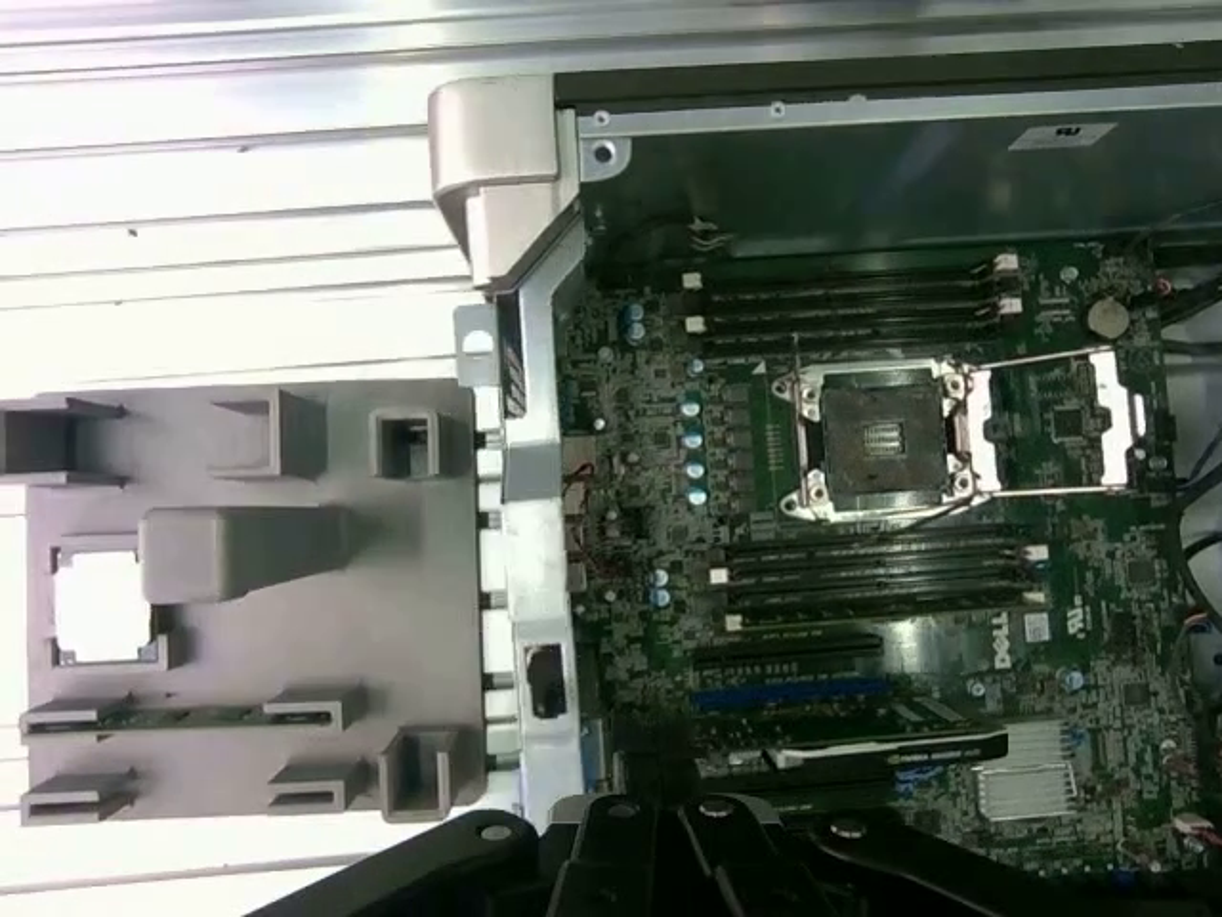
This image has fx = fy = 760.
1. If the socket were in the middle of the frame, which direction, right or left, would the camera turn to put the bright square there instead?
left
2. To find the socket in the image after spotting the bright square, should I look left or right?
right
